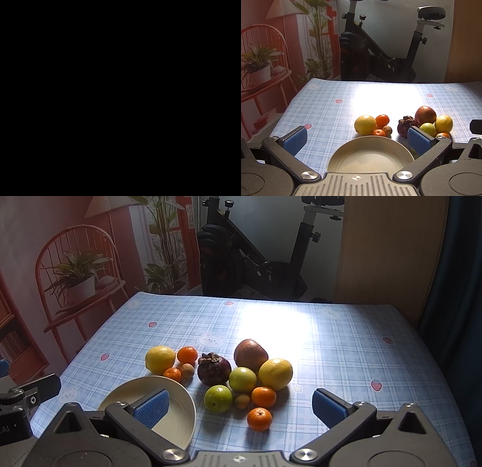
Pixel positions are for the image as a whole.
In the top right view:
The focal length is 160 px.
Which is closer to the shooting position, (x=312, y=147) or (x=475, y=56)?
(x=312, y=147)

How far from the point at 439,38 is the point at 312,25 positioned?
1011mm

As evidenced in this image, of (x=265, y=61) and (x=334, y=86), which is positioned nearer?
(x=334, y=86)

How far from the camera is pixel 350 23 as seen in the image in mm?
1236

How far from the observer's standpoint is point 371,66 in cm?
137.7

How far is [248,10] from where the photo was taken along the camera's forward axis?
565mm

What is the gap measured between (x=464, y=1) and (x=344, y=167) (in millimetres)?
814

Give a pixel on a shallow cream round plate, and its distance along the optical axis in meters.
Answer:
(371,157), 0.376 meters

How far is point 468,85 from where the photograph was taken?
2.125 ft

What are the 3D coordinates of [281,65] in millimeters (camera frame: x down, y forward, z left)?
(-194, 873, 482)

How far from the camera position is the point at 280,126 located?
1.555 feet

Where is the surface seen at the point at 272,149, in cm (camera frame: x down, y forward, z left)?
(3.0, 7.8, 5.0)

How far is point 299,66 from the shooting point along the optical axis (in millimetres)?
1004

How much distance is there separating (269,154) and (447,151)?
10.3 cm

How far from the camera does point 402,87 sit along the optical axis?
2.147 feet

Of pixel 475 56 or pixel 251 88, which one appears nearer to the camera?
pixel 475 56

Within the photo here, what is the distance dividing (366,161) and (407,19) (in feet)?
4.13

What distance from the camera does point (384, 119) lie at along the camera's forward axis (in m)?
0.46
